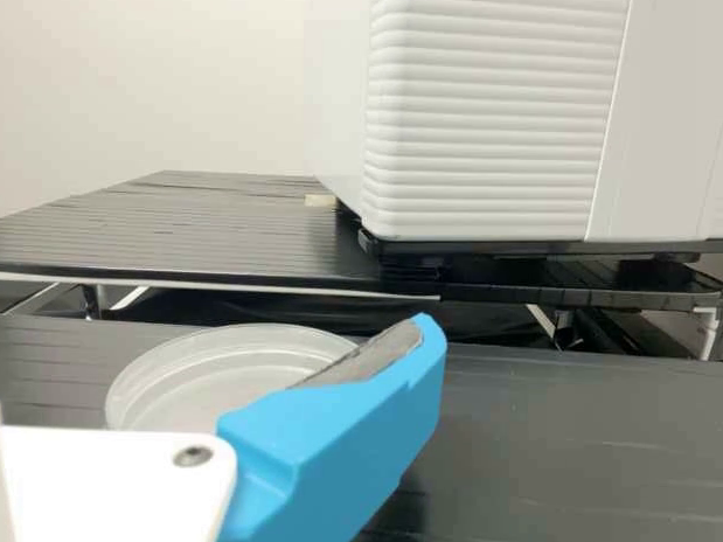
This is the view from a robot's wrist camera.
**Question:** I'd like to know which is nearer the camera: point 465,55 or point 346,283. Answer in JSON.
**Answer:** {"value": "point 465,55"}

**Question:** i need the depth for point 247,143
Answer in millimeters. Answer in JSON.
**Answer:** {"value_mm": 944}

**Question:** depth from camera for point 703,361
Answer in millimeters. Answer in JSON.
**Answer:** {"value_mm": 253}

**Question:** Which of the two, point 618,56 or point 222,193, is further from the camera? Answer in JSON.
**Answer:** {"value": "point 222,193"}

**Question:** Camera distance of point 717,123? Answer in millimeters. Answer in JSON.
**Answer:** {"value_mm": 294}

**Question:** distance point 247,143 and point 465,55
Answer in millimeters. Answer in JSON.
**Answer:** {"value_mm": 731}

